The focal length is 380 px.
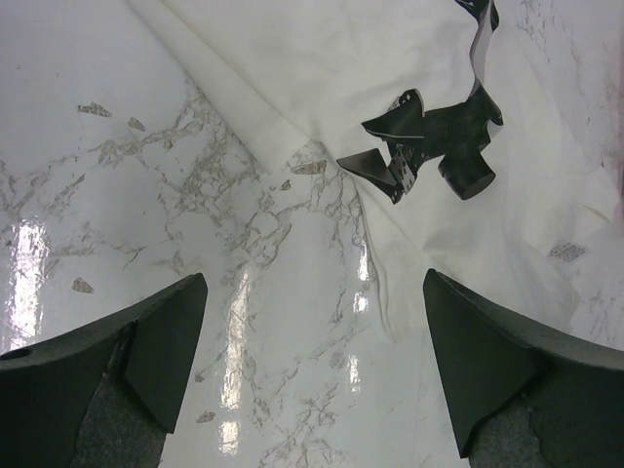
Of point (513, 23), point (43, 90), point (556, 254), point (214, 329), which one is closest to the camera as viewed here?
point (43, 90)

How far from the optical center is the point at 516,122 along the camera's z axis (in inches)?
13.58

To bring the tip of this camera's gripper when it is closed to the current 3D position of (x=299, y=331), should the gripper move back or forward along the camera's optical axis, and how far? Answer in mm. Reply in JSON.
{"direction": "forward", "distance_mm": 105}

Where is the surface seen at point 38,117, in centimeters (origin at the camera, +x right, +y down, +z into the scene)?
(-13.7, -5.8, 18.6)

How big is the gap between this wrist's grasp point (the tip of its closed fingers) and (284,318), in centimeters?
10.7

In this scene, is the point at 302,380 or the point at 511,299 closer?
the point at 302,380

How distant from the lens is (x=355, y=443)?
0.28m

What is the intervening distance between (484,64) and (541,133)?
0.312ft

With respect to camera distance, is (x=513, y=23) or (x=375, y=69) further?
(x=513, y=23)

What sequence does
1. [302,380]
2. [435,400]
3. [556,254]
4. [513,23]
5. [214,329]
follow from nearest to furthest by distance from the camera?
[214,329] < [302,380] < [435,400] < [513,23] < [556,254]

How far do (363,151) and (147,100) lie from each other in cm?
14.1

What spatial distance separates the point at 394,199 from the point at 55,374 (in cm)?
23.3

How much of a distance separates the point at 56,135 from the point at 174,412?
15.4 cm

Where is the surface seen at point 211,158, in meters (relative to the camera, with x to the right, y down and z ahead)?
(-0.062, -0.045, 0.224)

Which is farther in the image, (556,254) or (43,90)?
(556,254)

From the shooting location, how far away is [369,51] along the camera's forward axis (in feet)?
0.89

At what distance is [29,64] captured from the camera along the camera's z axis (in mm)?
183

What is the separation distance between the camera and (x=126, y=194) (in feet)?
0.67

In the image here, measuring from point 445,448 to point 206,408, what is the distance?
8.32 inches

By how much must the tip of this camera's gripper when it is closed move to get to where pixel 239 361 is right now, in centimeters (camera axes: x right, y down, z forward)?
(-4.7, 5.9, 8.7)

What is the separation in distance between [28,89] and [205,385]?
0.597 feet

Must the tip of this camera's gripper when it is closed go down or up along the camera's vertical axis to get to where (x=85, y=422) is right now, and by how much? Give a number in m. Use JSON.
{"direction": "down", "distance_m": 0.017}

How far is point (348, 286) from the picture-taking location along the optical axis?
0.885ft

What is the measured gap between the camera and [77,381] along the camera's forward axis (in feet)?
0.23

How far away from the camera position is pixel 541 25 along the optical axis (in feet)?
1.17

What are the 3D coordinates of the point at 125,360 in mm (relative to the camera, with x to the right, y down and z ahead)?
(-44, 29, 87)

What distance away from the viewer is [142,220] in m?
0.21
